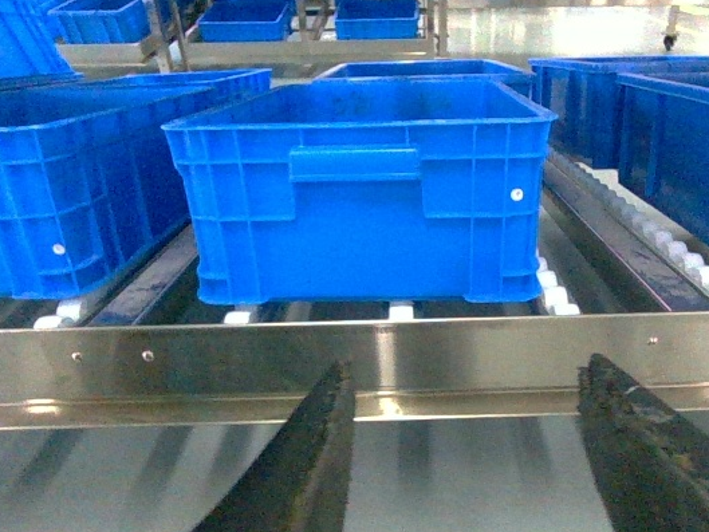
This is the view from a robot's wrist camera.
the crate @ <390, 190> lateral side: left
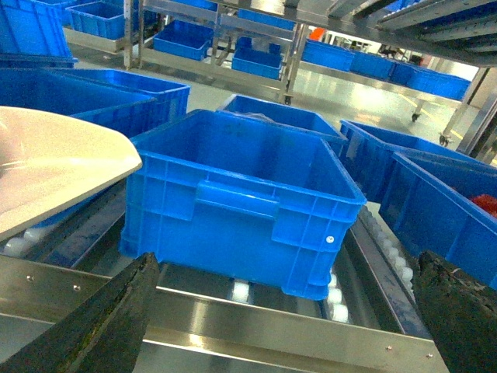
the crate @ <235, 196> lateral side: left
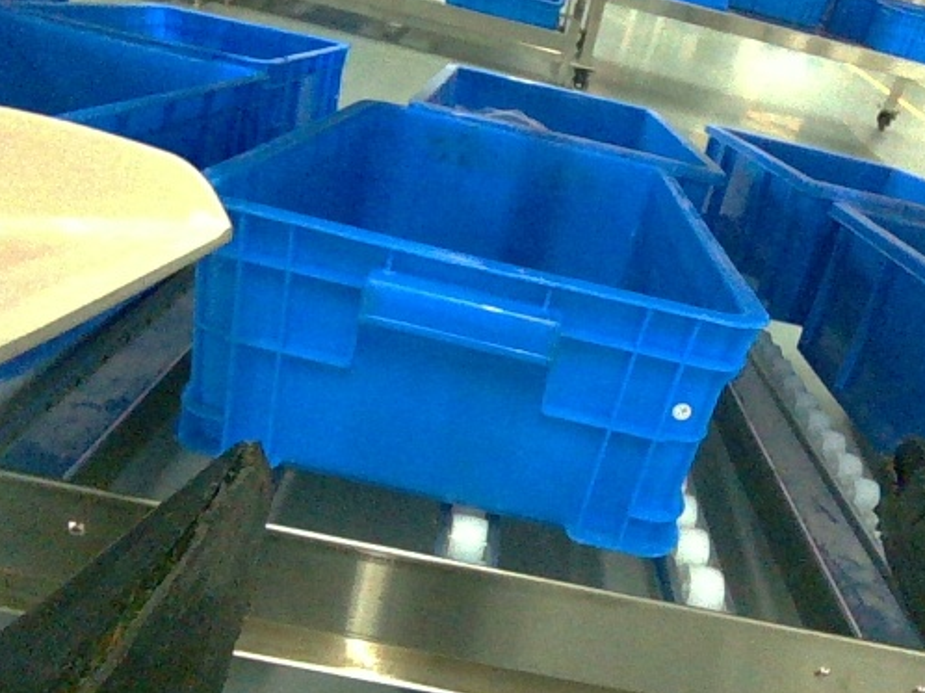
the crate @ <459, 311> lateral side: left
